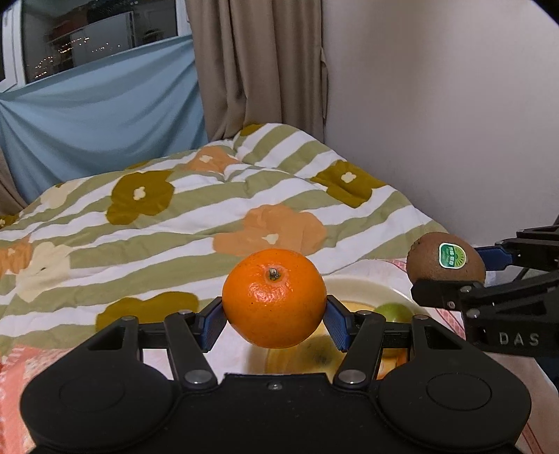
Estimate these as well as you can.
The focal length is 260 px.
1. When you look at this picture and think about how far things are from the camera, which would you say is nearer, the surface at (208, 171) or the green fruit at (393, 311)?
The green fruit at (393, 311).
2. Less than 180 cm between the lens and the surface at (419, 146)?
Yes.
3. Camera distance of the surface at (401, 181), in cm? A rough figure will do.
98 cm.
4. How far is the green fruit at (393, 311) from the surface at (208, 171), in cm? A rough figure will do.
76 cm.
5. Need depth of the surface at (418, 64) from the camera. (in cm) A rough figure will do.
65 cm.
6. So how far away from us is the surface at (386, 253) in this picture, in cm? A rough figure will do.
58 cm.
